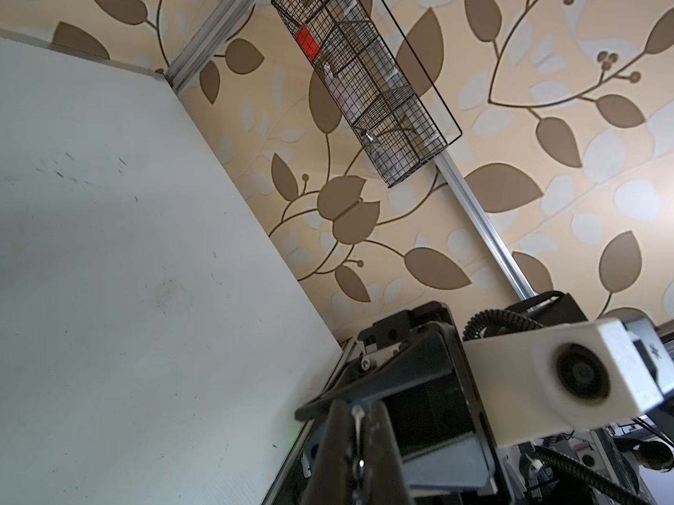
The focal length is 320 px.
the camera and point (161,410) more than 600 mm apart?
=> no
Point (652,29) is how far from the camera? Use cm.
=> Looks like 47.3 cm.
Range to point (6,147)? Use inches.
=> I'd say 16.2 in.
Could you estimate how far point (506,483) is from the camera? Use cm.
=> The depth is 15.5 cm.
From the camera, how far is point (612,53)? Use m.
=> Depth: 0.499 m.
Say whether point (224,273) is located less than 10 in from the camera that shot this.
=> no
